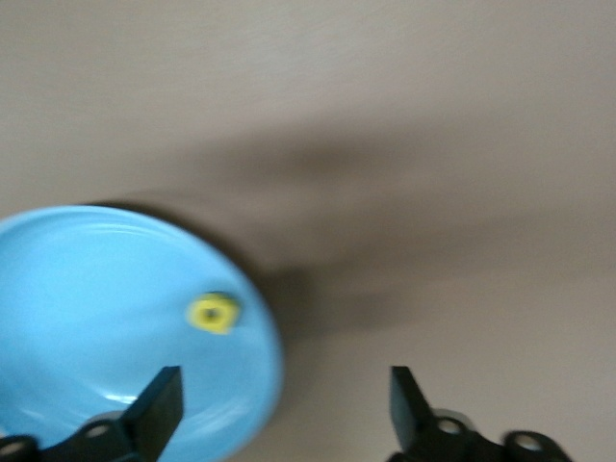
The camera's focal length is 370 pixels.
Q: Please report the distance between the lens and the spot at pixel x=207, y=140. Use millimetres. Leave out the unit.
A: 206
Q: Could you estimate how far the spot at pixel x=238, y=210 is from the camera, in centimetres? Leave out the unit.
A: 21.9
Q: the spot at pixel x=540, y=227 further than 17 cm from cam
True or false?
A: True
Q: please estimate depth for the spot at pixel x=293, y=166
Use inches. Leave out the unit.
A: 8.3
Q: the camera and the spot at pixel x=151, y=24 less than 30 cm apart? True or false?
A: True
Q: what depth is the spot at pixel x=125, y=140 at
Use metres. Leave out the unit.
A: 0.205
